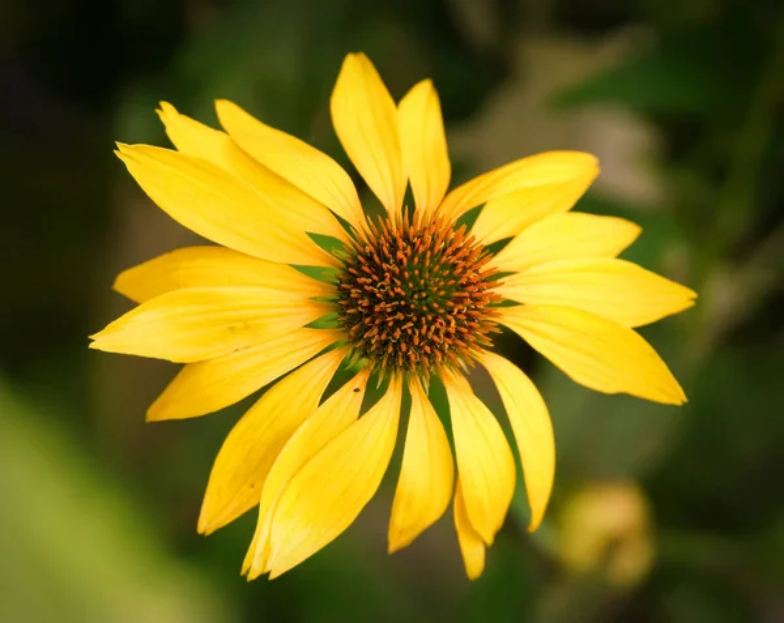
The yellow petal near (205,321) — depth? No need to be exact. Roughly 0.19 metres
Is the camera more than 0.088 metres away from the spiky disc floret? Yes
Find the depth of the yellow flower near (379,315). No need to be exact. Roughly 0.21 metres
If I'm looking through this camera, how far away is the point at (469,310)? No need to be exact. Roughly 0.22 metres
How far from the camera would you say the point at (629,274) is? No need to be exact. Roughly 0.21 metres
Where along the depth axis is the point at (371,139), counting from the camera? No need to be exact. Roughly 0.21 metres
